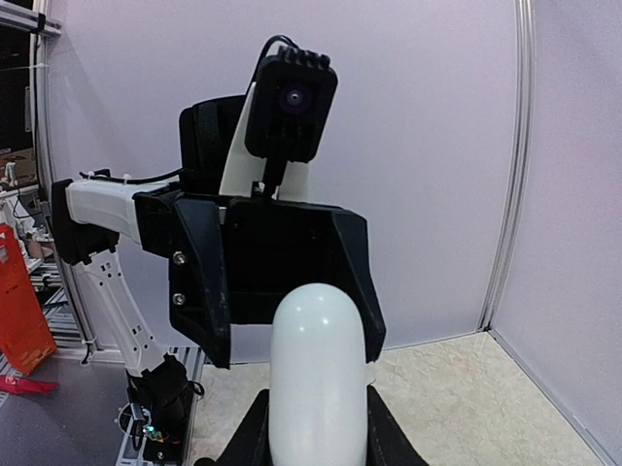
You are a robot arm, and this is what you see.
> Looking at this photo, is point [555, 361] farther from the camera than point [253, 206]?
Yes.
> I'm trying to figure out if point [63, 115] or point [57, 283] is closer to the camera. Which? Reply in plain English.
Point [63, 115] is nearer.
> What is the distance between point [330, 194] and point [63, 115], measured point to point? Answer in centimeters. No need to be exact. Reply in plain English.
That's roughly 56 centimetres.
